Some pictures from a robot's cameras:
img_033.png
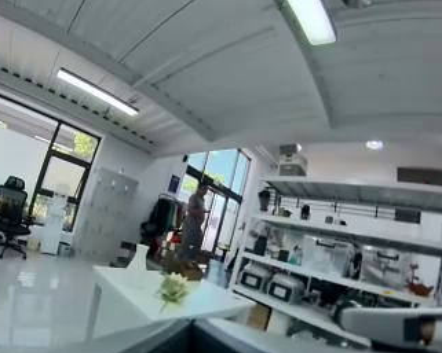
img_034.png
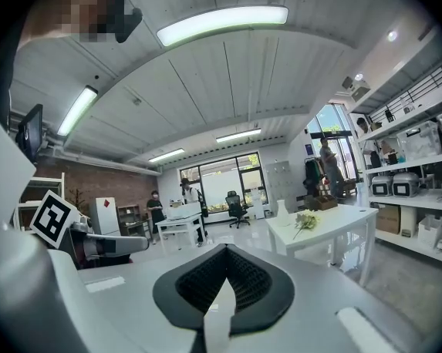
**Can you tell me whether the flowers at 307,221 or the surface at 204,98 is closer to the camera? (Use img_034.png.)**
The flowers at 307,221.

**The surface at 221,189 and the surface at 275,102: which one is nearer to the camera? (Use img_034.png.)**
The surface at 275,102.

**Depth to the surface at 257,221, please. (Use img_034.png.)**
About 3.50 metres.

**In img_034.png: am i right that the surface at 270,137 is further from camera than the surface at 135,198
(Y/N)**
Y.

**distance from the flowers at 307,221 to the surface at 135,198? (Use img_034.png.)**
About 4.67 metres.

